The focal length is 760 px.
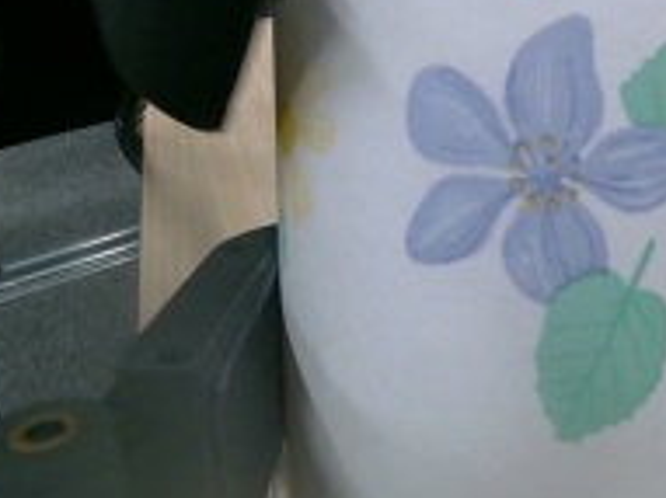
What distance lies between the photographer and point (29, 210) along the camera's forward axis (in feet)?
5.046

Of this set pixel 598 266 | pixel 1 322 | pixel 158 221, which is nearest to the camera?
pixel 598 266

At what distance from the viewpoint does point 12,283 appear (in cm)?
139.1

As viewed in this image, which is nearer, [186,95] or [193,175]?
[186,95]

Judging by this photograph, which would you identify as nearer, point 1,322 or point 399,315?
point 399,315

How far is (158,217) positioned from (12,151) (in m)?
1.542

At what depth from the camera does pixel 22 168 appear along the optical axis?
1.654 metres

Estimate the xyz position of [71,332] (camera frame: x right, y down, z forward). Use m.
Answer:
(-0.398, 0.129, 1.270)

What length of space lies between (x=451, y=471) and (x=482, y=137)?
0.026m

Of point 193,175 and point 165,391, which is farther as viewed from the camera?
point 193,175

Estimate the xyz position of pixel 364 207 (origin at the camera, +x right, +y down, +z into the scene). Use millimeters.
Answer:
(3, -3, 62)

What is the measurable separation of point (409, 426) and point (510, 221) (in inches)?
0.73

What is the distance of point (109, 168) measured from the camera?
62.37 inches

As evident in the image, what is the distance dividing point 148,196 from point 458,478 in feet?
0.902

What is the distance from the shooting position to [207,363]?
0.062 m

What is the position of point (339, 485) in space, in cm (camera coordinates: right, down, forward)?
(0.1, 2.0, 6.7)

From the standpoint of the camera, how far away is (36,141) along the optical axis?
1726 millimetres

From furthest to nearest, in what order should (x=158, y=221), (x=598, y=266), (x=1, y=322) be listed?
1. (x=1, y=322)
2. (x=158, y=221)
3. (x=598, y=266)

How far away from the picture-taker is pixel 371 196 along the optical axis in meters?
0.061

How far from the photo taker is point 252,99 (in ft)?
1.163

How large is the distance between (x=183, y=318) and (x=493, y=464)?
0.030 m

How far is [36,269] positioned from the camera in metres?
1.403
